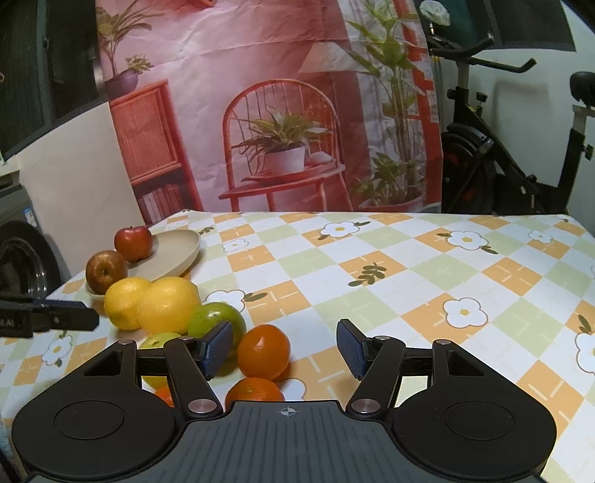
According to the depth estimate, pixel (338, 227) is 40 centimeters from the camera.
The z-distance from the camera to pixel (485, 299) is 20 centimeters.
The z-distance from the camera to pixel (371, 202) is 106 centimeters.
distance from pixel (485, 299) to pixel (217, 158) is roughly 84 centimeters
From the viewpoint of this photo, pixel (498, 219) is 33 centimeters away.
